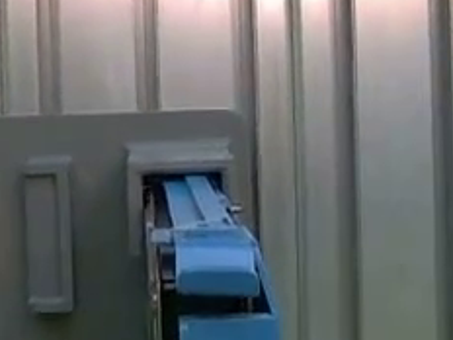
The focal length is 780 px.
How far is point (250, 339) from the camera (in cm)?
15.7
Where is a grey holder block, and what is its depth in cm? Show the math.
Location: (45, 176)
Edges: (45, 156), (51, 313)
Apparent size = sqrt((51 - 45)^2 + (313 - 156)^2) = 157 px
Real size: about 6.0 cm
Distance = focal length * real size / apparent size = 780 * 6.0 / 157 = 29.8 cm
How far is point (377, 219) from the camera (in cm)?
31.3
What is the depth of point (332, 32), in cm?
31.3
